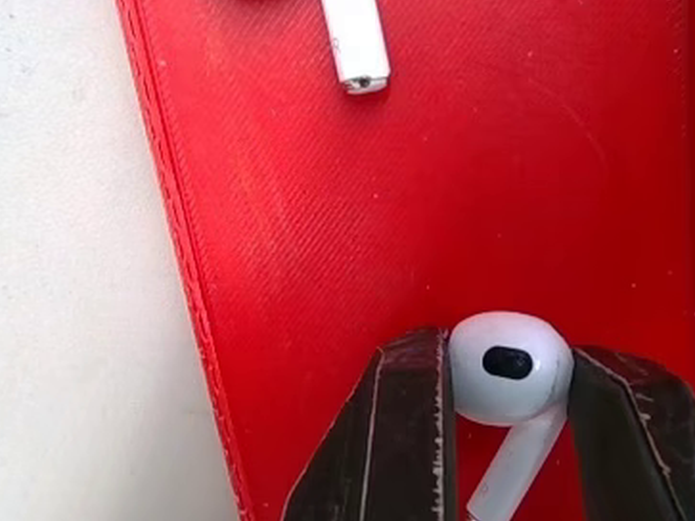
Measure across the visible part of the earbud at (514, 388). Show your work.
True size ≈ 2.5 cm
Edges: (506, 312), (525, 493)
Size in pixels = sqrt((525 - 506)^2 + (493 - 312)^2) = 182 px
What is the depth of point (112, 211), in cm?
9.7
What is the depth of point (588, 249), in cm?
10.6
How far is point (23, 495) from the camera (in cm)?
10.5
